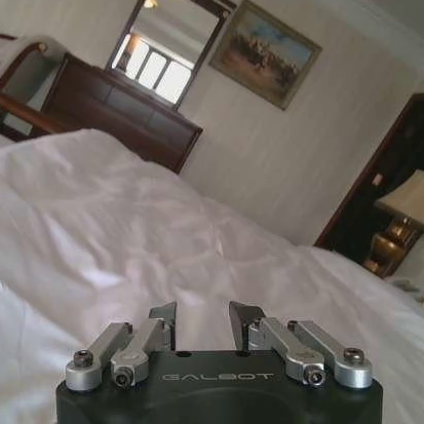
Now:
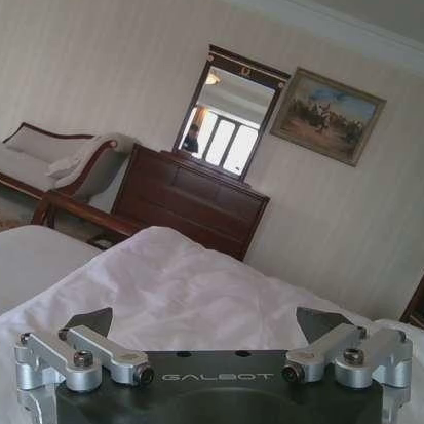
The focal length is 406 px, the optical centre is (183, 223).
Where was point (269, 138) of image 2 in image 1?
[207, 69]
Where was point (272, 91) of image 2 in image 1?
[216, 20]
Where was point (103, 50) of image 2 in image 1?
out of view
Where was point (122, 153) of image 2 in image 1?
[51, 60]
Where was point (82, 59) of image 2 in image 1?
out of view
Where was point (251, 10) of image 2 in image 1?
out of view
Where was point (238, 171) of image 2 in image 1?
[171, 101]
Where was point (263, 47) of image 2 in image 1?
out of view
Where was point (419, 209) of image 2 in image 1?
[335, 159]
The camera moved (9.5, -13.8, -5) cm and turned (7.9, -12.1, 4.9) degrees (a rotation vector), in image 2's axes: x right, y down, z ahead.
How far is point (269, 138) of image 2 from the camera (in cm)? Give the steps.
Same point in image 1: (207, 69)
Lens distortion: small
Corrected for the turn = (207, 69) rotated by (-7.9, 12.1, -4.9) degrees = (282, 121)
Parallax in y = 121 - 138 = -17 px
Pixels from centre = 121 - 223 = -102 px
Depth = (focal length · move down - pixels from centre · move ahead) / parallax = (406 · (-13.8) - (-102) · (-5)) / (-17) = (-5602.8 - 510) / (-17) = -6112.8 / (-17) = 359.6 cm
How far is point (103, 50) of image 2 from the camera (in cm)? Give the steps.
Same point in image 1: out of view, so can't triangulate
Depth by eye ≈ 364.1 cm
